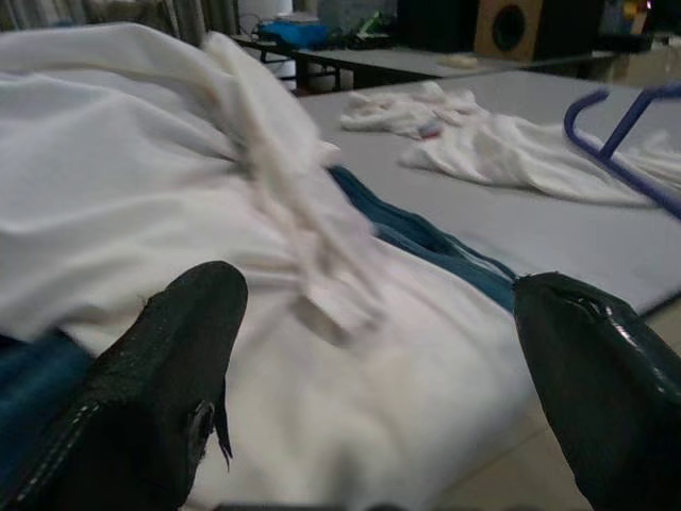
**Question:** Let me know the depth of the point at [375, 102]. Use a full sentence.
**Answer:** The distance between the lens and the point at [375, 102] is 71.4 cm.

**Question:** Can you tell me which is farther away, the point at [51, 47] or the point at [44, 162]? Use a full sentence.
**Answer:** Given the point at [51, 47] and the point at [44, 162], the farther one from the lens is the point at [51, 47].

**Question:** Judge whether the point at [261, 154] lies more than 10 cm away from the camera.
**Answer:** Yes

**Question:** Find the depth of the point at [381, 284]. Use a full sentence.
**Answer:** From where the picture was taken, the point at [381, 284] is about 21.7 cm away.

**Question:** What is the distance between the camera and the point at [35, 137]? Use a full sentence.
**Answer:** The distance from the camera to the point at [35, 137] is 18.6 cm.

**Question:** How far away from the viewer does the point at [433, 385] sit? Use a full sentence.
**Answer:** The point at [433, 385] is at a depth of 19.0 cm.

